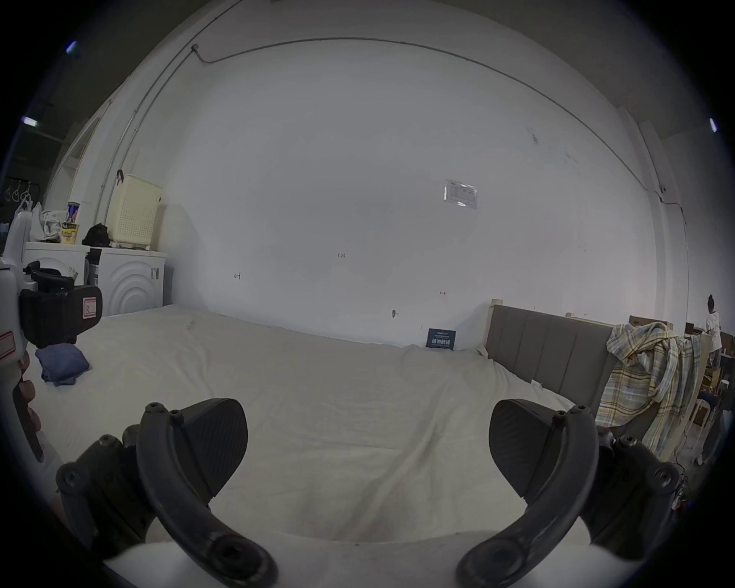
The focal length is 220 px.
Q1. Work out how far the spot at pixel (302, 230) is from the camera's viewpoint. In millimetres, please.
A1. ~1195 mm

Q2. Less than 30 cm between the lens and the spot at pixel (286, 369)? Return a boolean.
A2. false

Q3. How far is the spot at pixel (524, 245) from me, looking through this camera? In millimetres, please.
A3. ~1206 mm

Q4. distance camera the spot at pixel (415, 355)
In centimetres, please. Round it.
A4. ~101 cm

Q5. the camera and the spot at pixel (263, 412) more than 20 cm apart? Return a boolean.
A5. true

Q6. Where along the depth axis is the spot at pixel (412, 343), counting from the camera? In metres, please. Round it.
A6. ~1.23 m

